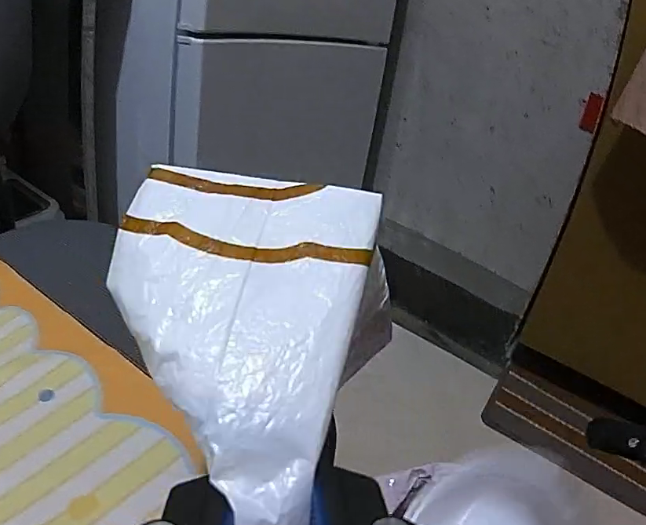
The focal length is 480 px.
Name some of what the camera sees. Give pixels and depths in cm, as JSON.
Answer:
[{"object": "white plastic bag", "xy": [253, 331], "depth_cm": 10.5}, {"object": "grey chair", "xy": [60, 259], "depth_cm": 33.1}]

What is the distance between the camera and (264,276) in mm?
112

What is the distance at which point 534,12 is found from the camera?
792mm

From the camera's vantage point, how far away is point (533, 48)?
82.3cm

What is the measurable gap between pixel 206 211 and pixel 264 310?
0.113 feet

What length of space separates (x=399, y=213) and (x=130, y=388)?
0.942 m

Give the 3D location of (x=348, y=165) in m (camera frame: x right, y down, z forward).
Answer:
(0.053, -0.191, 0.943)

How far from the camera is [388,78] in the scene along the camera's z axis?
1007 millimetres

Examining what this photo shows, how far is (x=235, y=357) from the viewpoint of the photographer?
0.103 m

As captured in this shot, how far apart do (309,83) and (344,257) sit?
26.19 inches

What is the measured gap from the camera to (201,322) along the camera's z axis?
10.8 centimetres

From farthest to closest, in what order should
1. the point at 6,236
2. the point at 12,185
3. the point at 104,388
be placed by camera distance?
the point at 12,185
the point at 6,236
the point at 104,388

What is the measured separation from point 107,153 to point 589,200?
831mm

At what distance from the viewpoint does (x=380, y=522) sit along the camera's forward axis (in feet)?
0.248

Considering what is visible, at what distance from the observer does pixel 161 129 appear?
1.970 ft

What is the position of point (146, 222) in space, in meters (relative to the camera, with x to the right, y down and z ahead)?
(-0.048, -0.012, 0.127)

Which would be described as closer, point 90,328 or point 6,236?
point 90,328

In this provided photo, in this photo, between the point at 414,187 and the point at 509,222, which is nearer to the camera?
the point at 509,222
